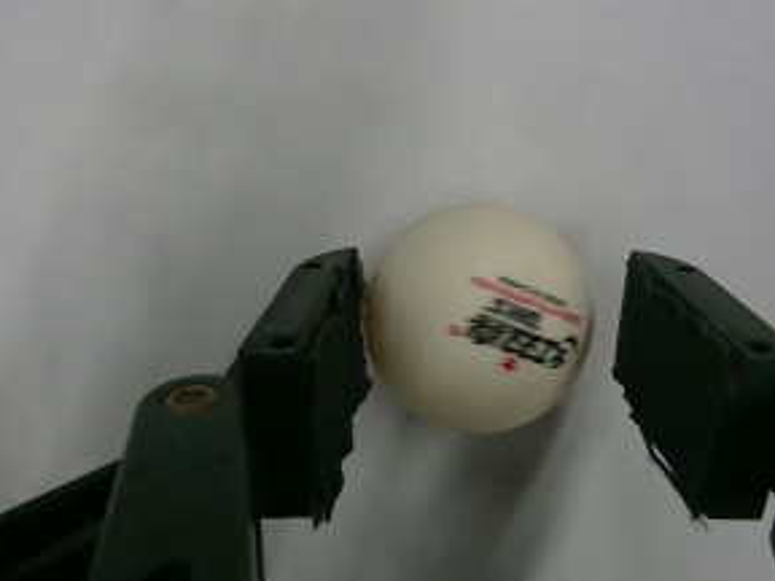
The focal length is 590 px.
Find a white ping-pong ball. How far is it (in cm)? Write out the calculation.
Location: (480, 307)
Edges: (364, 318), (590, 318)
Size in pixels = 590 - 364 = 226 px
True size ≈ 3.6 cm
Distance = focal length · true size / size in pixels = 590 · 3.6 / 226 = 9.4 cm
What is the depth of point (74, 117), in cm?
12.5
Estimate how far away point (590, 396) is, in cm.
12.6
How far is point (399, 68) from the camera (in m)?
0.129
